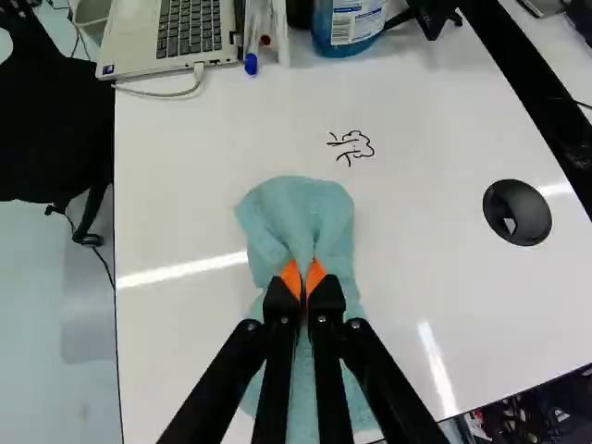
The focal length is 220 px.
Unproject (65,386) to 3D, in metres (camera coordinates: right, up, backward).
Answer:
(-1.045, -0.679, -0.912)

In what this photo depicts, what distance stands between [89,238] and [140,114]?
1.083 meters

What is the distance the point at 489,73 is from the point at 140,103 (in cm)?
54.7

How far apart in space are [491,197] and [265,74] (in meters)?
0.368

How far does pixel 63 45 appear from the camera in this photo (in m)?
1.510

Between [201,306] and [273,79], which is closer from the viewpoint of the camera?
[201,306]

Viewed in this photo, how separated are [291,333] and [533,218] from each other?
0.343 metres

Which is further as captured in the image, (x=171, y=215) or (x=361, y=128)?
(x=361, y=128)

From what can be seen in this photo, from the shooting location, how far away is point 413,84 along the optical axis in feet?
1.103

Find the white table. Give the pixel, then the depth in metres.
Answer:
[170,203], 0.283 metres

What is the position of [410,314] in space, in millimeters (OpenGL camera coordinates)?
(117, -93, -245)

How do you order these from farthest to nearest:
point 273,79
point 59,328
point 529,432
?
point 59,328 → point 529,432 → point 273,79

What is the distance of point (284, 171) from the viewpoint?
296 millimetres

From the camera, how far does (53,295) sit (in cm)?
101.5

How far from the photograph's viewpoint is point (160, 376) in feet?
0.750

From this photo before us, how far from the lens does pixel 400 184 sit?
291mm

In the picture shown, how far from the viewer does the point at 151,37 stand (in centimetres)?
34.7

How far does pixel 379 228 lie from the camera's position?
10.81 inches
